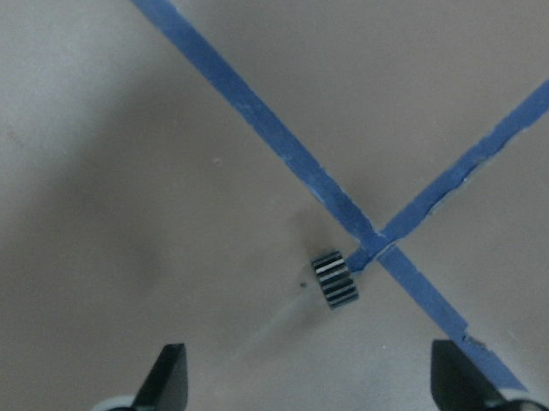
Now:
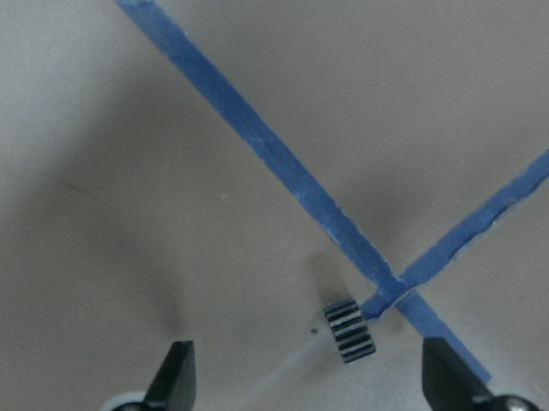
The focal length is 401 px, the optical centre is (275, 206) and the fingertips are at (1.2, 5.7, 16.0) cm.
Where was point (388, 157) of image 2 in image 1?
[367, 121]
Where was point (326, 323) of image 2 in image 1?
[314, 277]
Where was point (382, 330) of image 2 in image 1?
[366, 282]
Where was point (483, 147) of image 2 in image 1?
[453, 110]
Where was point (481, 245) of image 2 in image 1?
[455, 200]
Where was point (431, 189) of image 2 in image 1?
[407, 150]
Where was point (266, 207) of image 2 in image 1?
[255, 169]
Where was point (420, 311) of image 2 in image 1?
[400, 263]
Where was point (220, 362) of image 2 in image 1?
[215, 316]
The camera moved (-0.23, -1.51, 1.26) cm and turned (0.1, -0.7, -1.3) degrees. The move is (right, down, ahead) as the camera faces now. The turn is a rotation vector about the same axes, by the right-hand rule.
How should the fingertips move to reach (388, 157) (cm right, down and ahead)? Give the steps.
Same point in image 1: (367, 121)
Lens distortion: small
With the camera's turn undone = (367, 121) rotated by (-0.1, 0.7, 1.3) degrees = (374, 124)
Disparity in y = 124 - 157 = -33 px
Pixels from centre = 124 - 206 = -82 px
Depth = (focal length · move down - pixels from centre · move ahead) / disparity = (401 · (-1.51) - (-82) · 1.26) / (-33) = (-605.51 - (-103.32)) / (-33) = -502.19 / (-33) = 15.2 cm
Right of the camera = (x - centre x) · depth / focal length = (388 - 275) · 15.2 / 401 = 4.3 cm
Down from the camera = (y - centre y) · depth / focal length = (157 - 206) · 15.2 / 401 = -1.9 cm
From the fingertips = (right, down, depth) - fingertips = (4.3, -1.9, 15.2) - (1.2, 5.7, 16.0) = (3.1, -7.6, -0.8) cm
Would closing now pinch that exact spot? no
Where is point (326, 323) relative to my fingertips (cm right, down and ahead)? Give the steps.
Same point in image 1: (314, 277)
Lens distortion: small
With the camera's turn undone = (314, 277) rotated by (-0.1, 0.7, 1.3) degrees = (317, 279)
Disparity in y = 279 - 323 = -44 px
Pixels from centre = 279 - 206 = 73 px
Depth = (focal length · move down - pixels from centre · move ahead) / disparity = (401 · (-1.51) - 73 · 1.26) / (-44) = (-605.51 - 91.98) / (-44) = -697.49 / (-44) = 15.9 cm
Right of the camera = (x - centre x) · depth / focal length = (326 - 275) · 15.9 / 401 = 2.0 cm
Down from the camera = (y - centre y) · depth / focal length = (323 - 206) · 15.9 / 401 = 4.6 cm
From the fingertips = (right, down, depth) - fingertips = (2.0, 4.6, 15.9) - (1.2, 5.7, 16.0) = (0.8, -1.1, -0.1) cm
Would closing now pinch that exact spot? maybe
